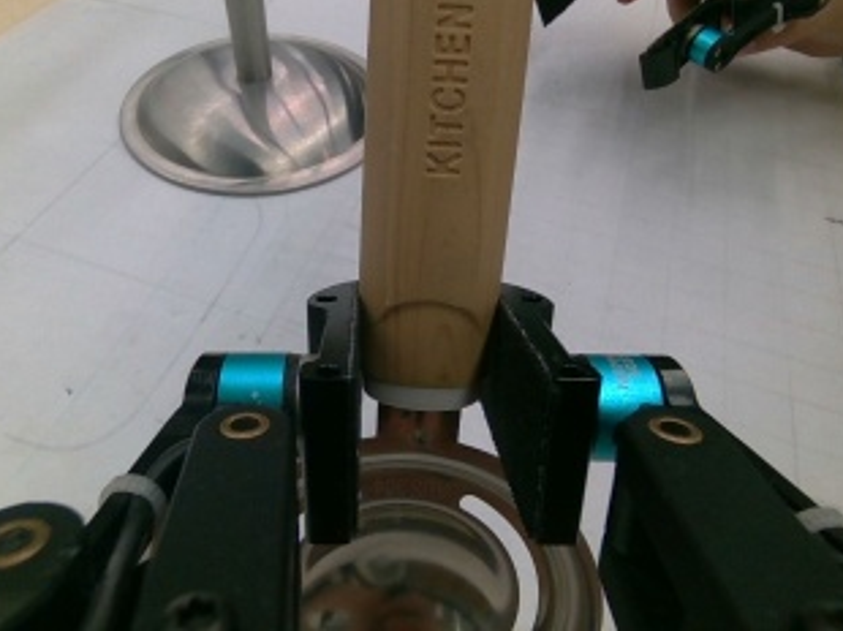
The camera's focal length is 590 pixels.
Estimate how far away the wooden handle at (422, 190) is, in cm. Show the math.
Physical size: about 2.4 cm
Opposite edges: (363, 188), (510, 195)
Size in the image = sqrt((510 - 363)^2 + (195 - 188)^2) = 147 px
Distance = focal length * physical size / size in the image = 590 * 2.4 / 147 = 9.6 cm
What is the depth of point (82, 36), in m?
0.366
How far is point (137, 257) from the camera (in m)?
0.255
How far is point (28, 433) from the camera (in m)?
0.203
